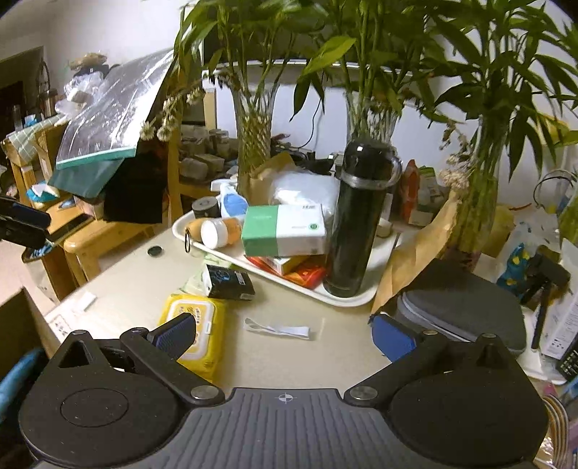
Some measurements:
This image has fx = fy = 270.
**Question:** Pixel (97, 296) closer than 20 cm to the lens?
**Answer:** no

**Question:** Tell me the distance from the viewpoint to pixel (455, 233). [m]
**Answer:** Depth: 0.422 m.

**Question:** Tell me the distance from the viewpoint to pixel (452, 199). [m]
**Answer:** About 0.330 m.

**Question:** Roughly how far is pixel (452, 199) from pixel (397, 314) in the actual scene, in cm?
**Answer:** Estimated: 18.1 cm.

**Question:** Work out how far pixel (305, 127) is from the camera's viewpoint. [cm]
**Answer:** Approximately 103.7 cm.

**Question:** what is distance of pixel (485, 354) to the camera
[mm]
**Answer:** Approximately 69 mm.

